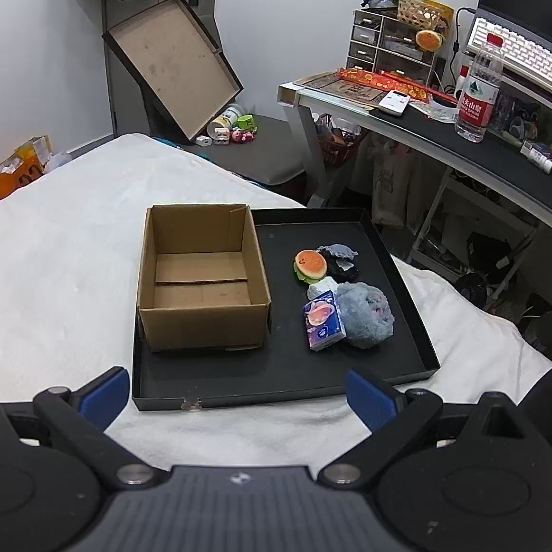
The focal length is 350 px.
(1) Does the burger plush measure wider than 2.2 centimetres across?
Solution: yes
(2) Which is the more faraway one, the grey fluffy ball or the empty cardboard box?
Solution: empty cardboard box
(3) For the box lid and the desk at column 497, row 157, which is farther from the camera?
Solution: box lid
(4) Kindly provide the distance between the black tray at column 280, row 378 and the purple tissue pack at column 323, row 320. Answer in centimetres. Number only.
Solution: 9.6
